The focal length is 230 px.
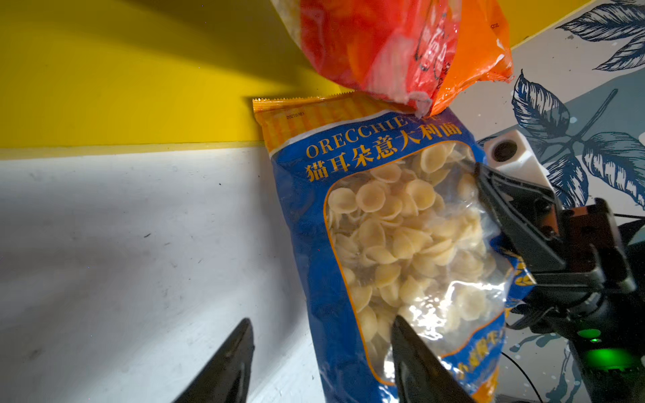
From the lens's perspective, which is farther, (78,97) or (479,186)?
(479,186)

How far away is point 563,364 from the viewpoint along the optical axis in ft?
1.579

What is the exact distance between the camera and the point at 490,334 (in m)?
0.148

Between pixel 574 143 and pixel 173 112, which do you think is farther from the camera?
pixel 574 143

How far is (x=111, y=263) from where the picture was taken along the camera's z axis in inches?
5.00

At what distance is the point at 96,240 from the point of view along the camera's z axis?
125 mm

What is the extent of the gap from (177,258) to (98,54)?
0.426ft

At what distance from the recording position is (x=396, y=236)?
144 mm

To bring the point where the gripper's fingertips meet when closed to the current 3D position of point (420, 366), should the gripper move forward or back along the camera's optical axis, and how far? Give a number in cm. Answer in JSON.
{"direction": "back", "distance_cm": 2.6}

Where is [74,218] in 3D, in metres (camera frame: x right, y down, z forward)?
(-0.132, 0.011, 0.122)

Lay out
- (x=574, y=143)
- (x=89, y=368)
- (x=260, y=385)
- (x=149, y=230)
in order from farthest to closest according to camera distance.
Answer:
(x=574, y=143) → (x=260, y=385) → (x=149, y=230) → (x=89, y=368)

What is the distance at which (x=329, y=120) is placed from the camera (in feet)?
0.607

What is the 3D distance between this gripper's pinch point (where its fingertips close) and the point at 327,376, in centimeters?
6.5

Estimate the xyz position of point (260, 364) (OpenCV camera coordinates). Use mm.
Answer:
(-46, 118, 171)

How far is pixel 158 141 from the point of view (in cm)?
15.4

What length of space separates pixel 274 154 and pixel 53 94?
125mm

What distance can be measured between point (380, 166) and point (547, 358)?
0.662 metres

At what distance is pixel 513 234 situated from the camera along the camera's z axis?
15.8cm

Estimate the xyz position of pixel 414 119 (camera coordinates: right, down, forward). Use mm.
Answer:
(74, -57, 180)

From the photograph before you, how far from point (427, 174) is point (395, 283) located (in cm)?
7.6

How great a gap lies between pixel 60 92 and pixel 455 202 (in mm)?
245

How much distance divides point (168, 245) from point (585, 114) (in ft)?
2.052

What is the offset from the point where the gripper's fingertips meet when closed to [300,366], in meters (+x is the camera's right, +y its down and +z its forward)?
(-0.017, 0.086, 0.101)

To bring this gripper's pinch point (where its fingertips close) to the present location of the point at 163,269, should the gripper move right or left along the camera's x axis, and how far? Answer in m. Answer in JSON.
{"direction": "left", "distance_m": 0.099}

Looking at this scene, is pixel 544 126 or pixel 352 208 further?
pixel 544 126

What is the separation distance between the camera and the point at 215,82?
20.3 centimetres

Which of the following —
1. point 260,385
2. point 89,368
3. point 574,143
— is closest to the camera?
point 89,368
